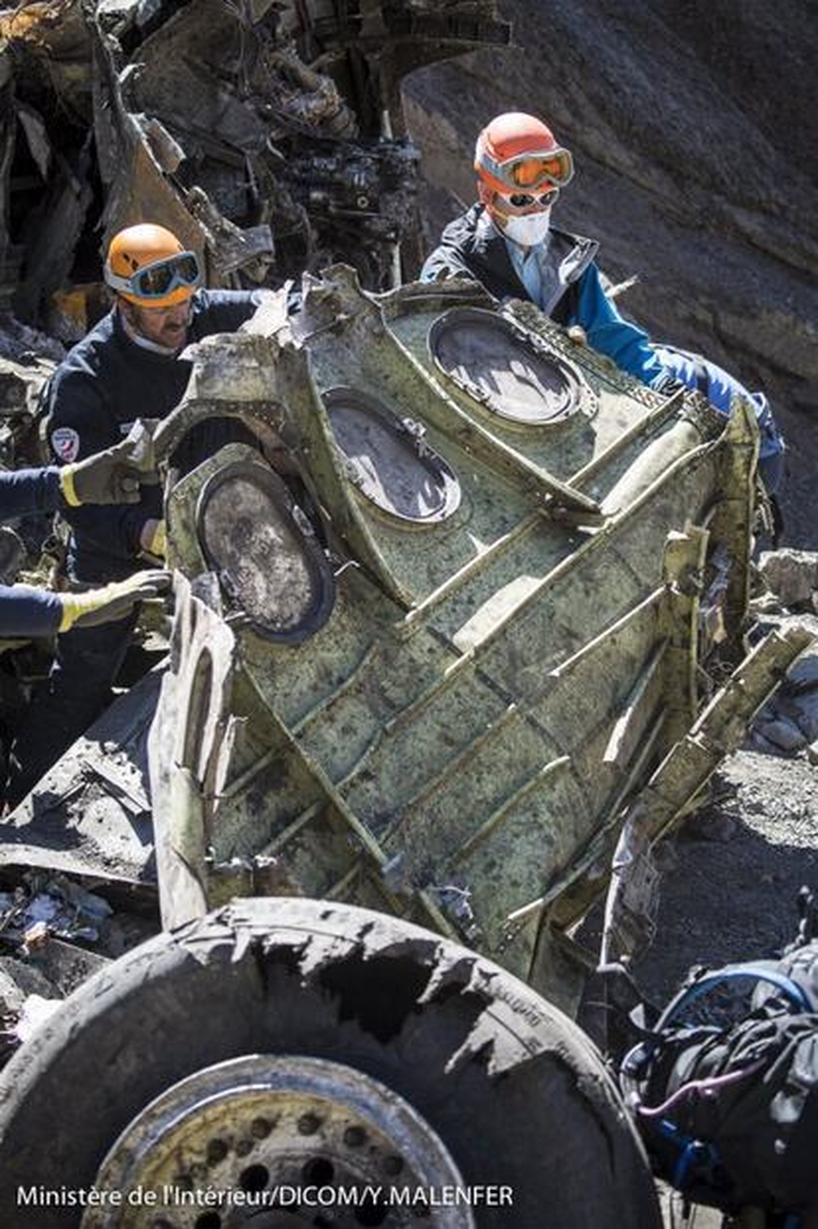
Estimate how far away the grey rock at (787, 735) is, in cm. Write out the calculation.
Endpoints: (762, 719), (805, 749)
Physical size ≈ 22.8 cm
Size in the image = √((805 − 762)² + (749 − 719)²) = 52 px
Focal length ≈ 1920 px
Distance from the camera = focal length × physical size ÷ size in the image = 1920 × 22.8 ÷ 52 = 841.8 cm
